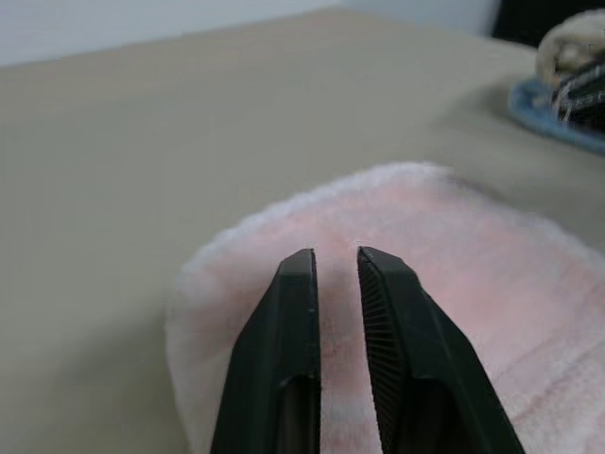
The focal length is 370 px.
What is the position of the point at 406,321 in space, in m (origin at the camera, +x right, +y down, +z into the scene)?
(0.018, 0.016, 0.066)

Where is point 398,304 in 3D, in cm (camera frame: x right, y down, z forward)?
(1.8, 1.4, 6.9)

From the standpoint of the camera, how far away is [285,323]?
2.60 inches

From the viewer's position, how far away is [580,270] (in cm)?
19.3

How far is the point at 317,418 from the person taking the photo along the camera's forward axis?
0.206ft

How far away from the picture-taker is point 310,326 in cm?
6.5

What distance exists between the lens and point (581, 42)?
0.974 ft

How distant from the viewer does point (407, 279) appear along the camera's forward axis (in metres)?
0.076

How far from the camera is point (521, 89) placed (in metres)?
0.338

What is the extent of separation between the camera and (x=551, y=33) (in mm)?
310

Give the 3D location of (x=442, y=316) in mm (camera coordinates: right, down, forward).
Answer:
(26, 16, 69)

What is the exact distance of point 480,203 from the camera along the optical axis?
0.234 metres
